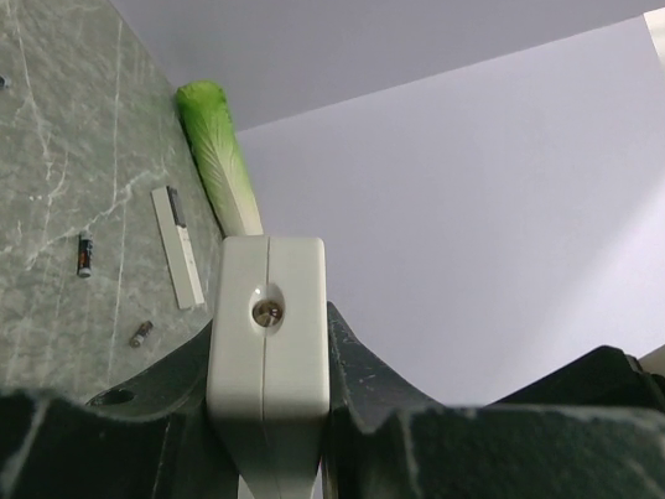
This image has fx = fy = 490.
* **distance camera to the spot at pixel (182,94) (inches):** 30.0
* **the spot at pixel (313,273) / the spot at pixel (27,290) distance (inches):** 12.5
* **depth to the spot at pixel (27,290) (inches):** 12.8
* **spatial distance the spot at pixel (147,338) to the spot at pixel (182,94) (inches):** 17.5
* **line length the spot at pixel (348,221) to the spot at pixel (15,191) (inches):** 25.2
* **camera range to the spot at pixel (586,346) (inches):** 32.6
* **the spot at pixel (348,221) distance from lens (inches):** 36.3
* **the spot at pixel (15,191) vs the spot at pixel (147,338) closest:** spot at pixel (15,191)
